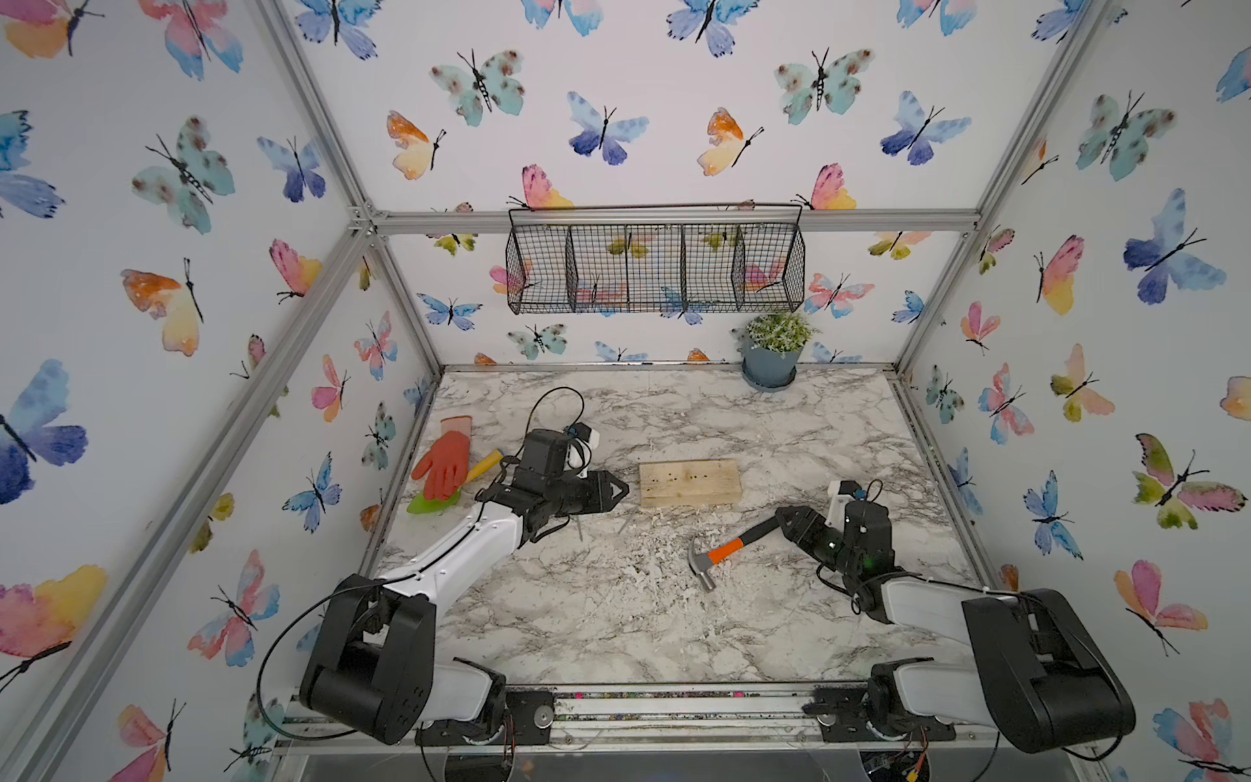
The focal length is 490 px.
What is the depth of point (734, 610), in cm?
86.2
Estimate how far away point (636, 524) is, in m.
0.96
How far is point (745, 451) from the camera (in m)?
1.08
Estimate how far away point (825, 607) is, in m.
0.86
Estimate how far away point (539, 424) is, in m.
1.13
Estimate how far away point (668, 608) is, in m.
0.86
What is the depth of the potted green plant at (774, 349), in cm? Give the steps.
Actual size ≈ 12.7 cm
Endpoints: (747, 338), (800, 360)
Size in pixels = √((800 - 747)² + (360 - 338)²) = 57 px
Distance from the camera = focal length × actual size / size in pixels = 490 × 12.7 / 57 = 109.2 cm
